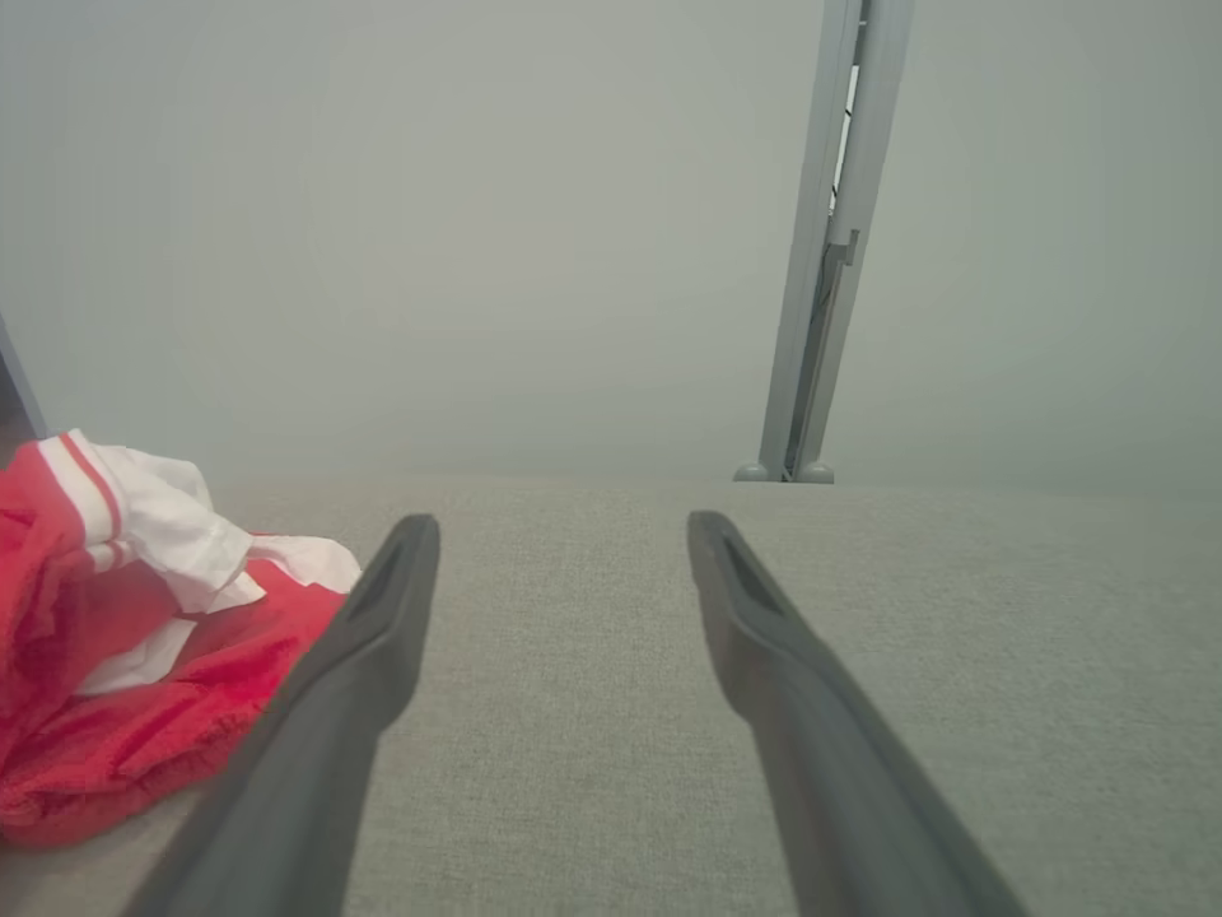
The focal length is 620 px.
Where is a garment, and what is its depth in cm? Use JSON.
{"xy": [40, 581], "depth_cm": 19.2}
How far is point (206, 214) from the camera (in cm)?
68.0
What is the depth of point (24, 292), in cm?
75.3
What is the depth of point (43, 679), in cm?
20.8
